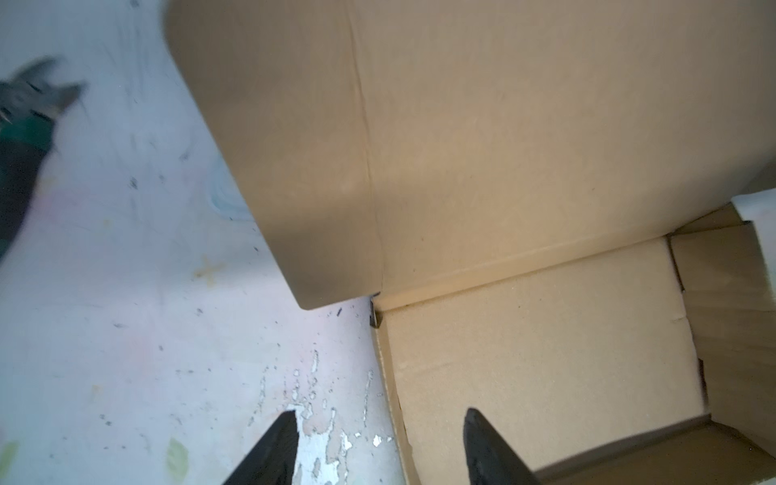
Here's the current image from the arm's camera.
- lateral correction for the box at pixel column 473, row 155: Right.
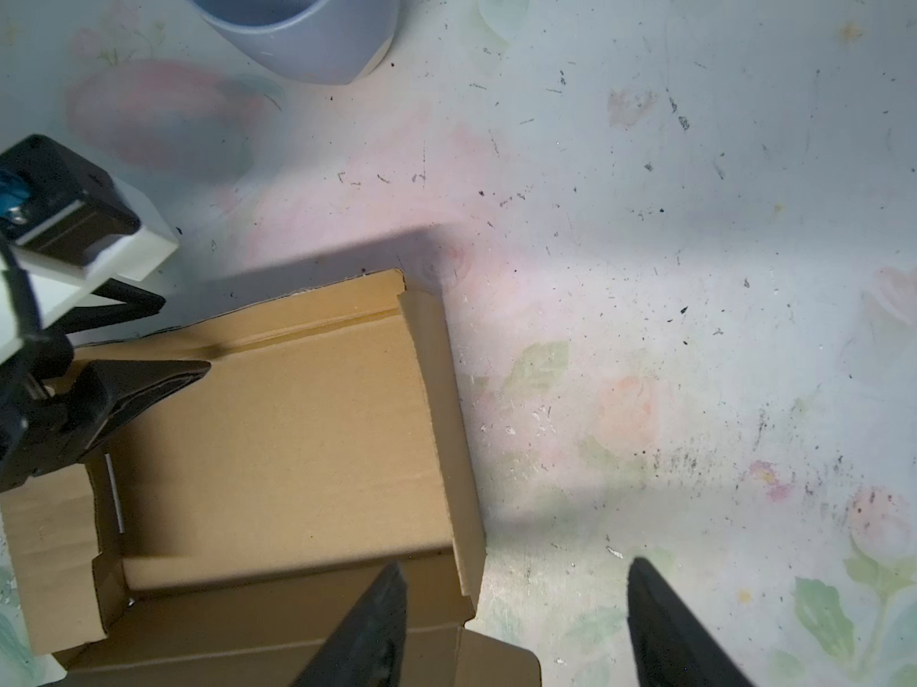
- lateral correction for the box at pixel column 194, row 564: Left.
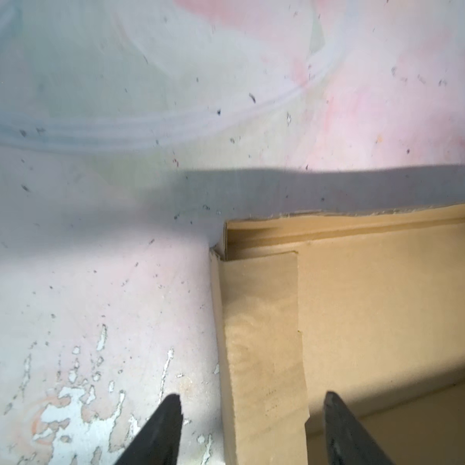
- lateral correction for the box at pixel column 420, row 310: Right.
